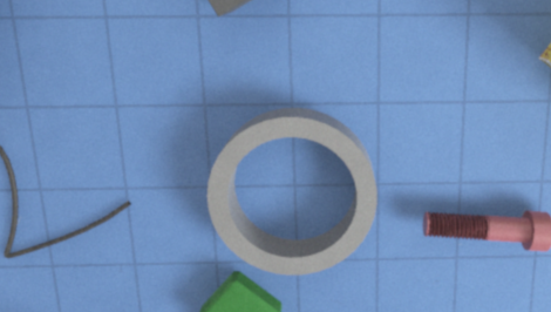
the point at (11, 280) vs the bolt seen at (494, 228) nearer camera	The bolt seen at (494, 228).
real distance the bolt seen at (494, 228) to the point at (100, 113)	0.249 metres.
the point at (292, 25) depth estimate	0.326 metres.
